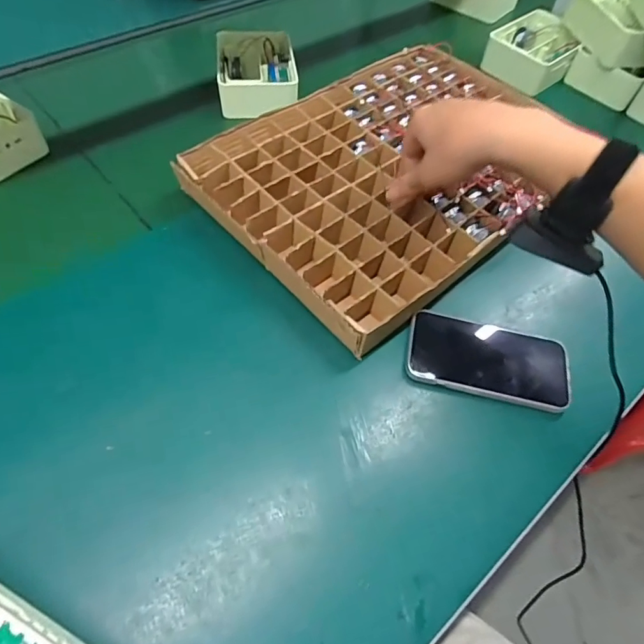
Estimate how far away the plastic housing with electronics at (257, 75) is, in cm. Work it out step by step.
Opposite edges: (257, 30), (257, 117)
True span ~ 12.2 cm
Span in the image = 117 - 30 = 87 px
Focal length ~ 460 px
Distance = focal length * true span / span in the image = 460 * 12.2 / 87 = 64.5 cm
